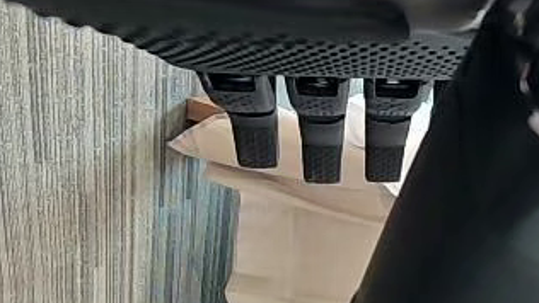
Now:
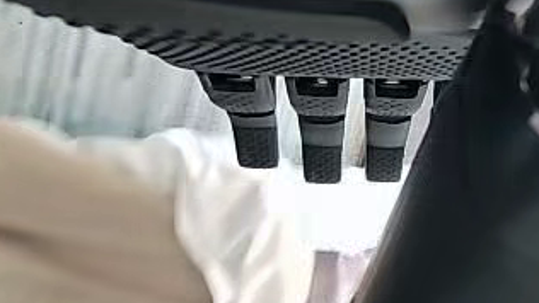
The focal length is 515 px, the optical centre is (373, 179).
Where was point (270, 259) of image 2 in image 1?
hidden
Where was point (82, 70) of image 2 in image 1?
hidden
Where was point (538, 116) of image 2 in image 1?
on the gripper
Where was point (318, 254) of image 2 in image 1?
hidden
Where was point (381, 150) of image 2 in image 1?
on the gripper
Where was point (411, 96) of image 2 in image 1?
on the gripper
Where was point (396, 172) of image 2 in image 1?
on the gripper
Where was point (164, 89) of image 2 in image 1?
hidden
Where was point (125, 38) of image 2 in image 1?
on the gripper
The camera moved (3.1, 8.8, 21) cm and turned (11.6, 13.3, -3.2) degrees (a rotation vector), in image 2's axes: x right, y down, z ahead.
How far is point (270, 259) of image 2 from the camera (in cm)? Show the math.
Match in image 1: hidden, so can't triangulate
Depth ≈ 57.3 cm
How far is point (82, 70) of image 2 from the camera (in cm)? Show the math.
Match in image 1: hidden, so can't triangulate
Depth ≈ 89.2 cm
